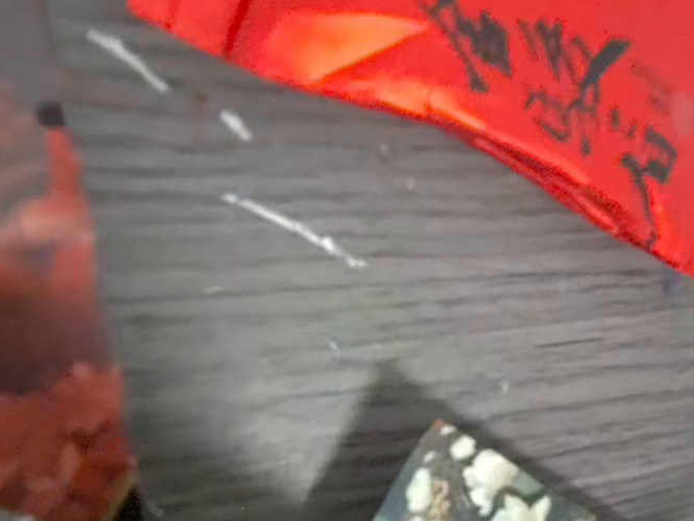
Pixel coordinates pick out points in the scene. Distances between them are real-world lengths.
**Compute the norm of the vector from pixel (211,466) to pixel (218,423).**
0.6 cm

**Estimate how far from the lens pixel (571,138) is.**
10.0 cm

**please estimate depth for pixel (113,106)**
8.7 cm

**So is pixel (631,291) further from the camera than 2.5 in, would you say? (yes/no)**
yes

